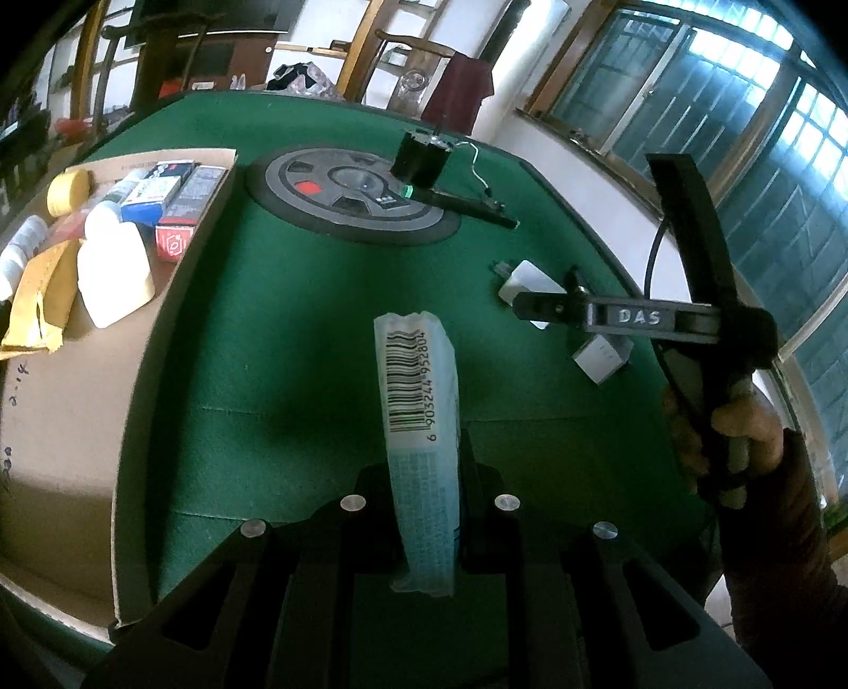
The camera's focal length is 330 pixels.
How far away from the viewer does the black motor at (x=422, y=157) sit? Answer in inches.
Approximately 11.9 inches.
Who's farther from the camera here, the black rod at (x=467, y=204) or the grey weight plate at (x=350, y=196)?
The black rod sits farther back.
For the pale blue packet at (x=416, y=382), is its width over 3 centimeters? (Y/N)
N.
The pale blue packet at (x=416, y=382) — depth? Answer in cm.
About 7.9 centimeters from the camera.
